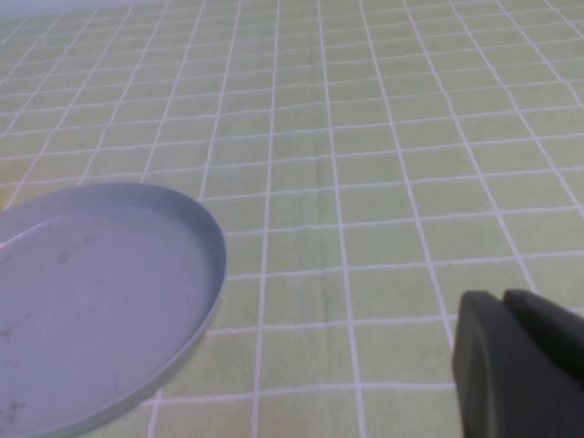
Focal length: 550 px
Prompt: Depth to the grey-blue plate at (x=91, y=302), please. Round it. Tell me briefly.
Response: Close to 33 cm.

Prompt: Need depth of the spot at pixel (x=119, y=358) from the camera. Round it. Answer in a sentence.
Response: I'd estimate 30 cm.

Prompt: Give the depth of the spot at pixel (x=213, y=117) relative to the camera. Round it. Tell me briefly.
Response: About 50 cm.

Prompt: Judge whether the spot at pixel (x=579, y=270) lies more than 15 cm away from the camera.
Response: Yes

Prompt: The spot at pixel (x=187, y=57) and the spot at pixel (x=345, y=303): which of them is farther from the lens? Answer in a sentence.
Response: The spot at pixel (x=187, y=57) sits farther back.

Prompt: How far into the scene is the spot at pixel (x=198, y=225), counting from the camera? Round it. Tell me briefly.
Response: Approximately 37 cm.

